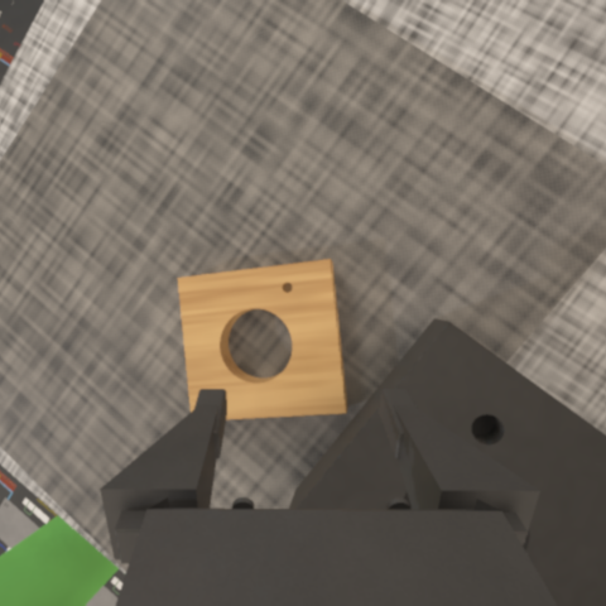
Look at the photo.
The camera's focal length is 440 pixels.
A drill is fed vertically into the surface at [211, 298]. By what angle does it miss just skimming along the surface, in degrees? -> 90 deg
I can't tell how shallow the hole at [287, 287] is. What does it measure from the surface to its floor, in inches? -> 0.2 in
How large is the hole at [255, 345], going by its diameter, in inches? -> 1.4 in
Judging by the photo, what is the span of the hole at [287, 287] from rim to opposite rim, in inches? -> 0.2 in
